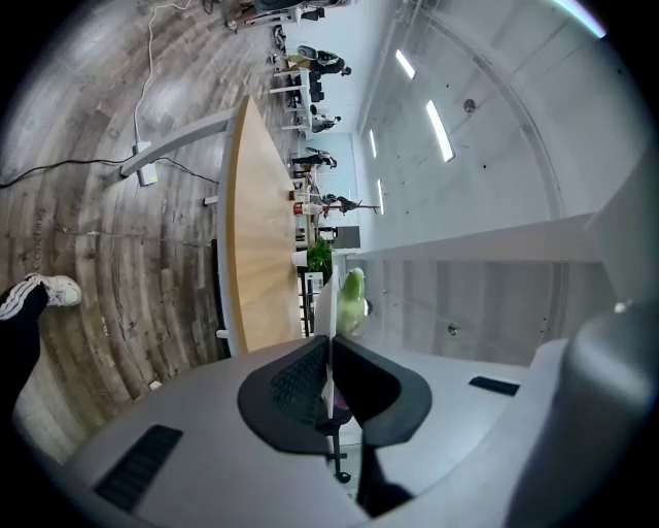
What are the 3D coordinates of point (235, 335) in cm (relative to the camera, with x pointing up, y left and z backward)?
(-18.4, 22.7, -32.5)

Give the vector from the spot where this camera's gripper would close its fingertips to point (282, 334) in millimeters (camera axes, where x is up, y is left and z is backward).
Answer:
(-266, 204, -506)

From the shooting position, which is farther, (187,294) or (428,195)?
(428,195)

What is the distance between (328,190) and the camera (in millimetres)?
5207

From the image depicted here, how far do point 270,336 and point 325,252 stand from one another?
0.544 metres

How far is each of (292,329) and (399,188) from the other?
204.22 inches

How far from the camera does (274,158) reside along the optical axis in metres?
0.571

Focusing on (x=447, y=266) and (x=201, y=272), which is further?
(x=447, y=266)

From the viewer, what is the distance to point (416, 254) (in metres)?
1.864

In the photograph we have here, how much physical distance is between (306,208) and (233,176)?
0.528 meters

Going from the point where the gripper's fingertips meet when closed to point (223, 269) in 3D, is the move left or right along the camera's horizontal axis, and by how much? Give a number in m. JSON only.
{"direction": "left", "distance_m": 0.248}

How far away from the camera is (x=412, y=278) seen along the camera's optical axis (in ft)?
13.069

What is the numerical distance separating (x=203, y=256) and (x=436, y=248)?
207.0cm

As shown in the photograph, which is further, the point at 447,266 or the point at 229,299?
the point at 447,266

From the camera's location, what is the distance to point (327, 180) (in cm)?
515.3

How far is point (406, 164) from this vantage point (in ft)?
12.741

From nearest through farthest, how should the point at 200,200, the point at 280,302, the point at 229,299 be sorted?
the point at 229,299 → the point at 280,302 → the point at 200,200

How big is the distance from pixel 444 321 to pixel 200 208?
14.044 ft

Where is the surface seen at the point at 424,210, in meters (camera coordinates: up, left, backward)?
(1.250, -2.438, -3.472)

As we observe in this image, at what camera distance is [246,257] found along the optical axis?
0.361 m

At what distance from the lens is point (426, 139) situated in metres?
2.785

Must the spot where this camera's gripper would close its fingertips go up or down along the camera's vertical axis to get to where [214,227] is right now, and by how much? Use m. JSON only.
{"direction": "up", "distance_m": 0.323}

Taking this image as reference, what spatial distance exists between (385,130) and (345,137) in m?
1.533

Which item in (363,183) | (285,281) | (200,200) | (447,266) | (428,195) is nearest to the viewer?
(285,281)

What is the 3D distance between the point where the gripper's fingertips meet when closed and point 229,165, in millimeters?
421

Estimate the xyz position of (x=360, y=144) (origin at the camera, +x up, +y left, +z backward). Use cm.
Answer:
(443.6, -125.3, -511.3)

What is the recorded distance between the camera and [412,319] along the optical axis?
3.978 m
